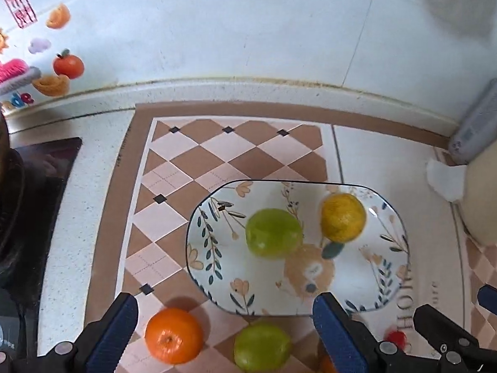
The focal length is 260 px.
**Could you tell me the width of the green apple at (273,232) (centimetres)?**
6.0cm

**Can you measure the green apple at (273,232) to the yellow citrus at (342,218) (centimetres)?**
7.8cm

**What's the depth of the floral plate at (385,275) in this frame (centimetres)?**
26.8cm

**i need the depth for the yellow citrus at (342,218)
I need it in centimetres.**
25.1cm

